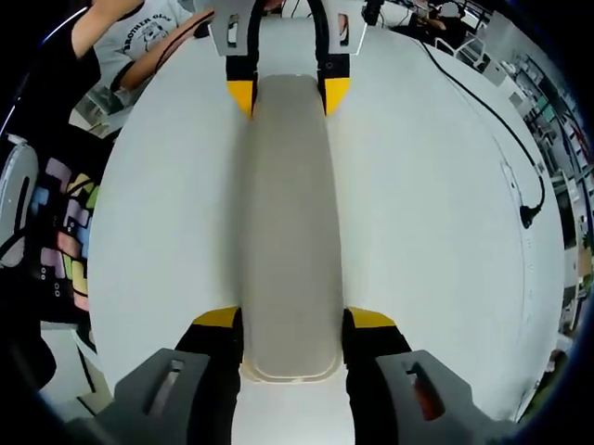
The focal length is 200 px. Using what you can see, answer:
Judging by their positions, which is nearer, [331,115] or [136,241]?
[136,241]

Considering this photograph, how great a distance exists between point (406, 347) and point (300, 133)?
132 millimetres

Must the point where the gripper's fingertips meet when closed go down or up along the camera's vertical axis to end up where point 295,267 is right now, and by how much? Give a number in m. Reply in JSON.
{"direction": "up", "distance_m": 0.033}

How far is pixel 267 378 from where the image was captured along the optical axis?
77mm

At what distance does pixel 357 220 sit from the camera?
0.138 m

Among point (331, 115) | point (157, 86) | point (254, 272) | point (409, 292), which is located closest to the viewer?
point (254, 272)

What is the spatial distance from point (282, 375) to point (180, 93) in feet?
0.997

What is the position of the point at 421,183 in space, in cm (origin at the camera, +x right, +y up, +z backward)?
(11.5, 3.6, -14.8)

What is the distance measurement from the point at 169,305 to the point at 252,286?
8.7 centimetres

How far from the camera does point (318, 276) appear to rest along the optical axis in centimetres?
9.4

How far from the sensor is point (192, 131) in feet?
0.529

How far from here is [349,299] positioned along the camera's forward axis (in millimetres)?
124

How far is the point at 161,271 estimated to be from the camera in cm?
12.7

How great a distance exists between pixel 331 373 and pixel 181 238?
0.450ft

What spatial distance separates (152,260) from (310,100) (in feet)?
0.593

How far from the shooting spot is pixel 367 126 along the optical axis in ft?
0.534

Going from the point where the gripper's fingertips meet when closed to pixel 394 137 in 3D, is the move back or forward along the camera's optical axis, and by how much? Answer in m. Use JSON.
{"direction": "forward", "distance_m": 0.033}

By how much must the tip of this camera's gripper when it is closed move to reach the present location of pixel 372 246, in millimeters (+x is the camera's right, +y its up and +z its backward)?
(45, 38, -6)

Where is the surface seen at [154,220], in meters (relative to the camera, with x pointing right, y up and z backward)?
(-0.119, 0.002, -0.138)

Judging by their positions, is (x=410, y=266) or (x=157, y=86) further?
(x=157, y=86)

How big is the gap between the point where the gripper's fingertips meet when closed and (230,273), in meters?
0.059

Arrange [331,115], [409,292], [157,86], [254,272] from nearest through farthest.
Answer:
1. [254,272]
2. [409,292]
3. [331,115]
4. [157,86]

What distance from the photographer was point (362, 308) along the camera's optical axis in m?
0.122

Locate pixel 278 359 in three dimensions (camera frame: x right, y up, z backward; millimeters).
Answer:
(-8, -68, -80)

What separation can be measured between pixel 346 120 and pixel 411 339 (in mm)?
200

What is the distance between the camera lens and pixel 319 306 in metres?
0.090
